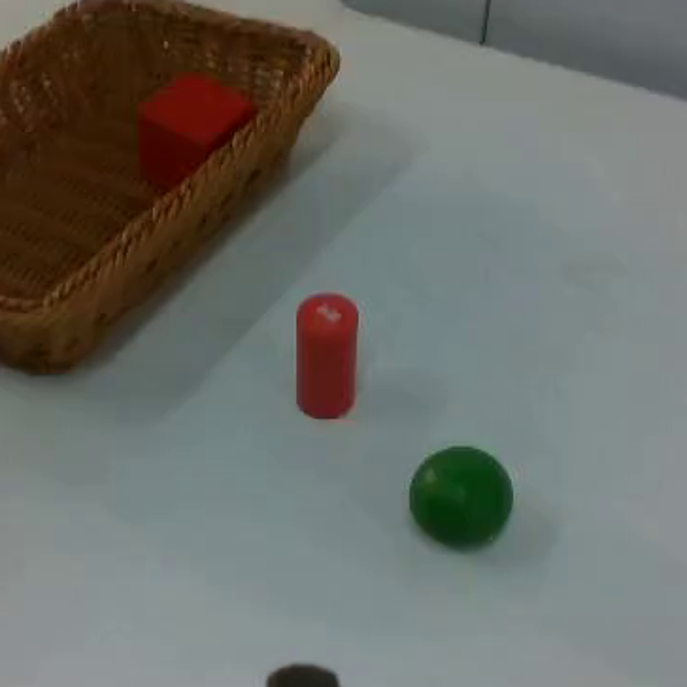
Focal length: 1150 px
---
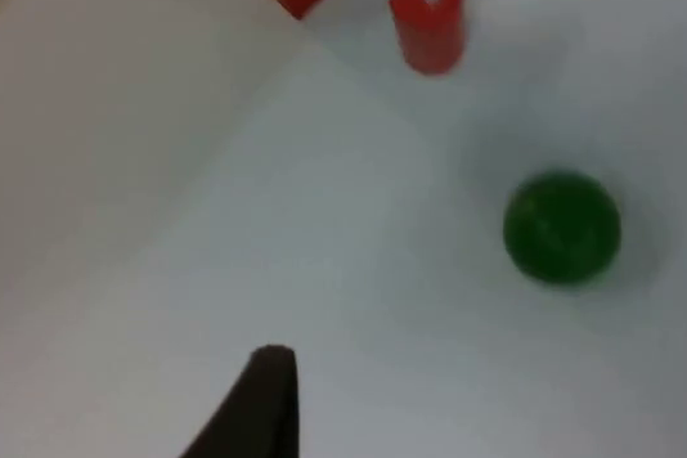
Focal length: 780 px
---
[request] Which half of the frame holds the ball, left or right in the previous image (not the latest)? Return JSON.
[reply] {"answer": "right"}
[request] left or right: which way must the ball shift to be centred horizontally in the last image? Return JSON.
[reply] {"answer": "left"}
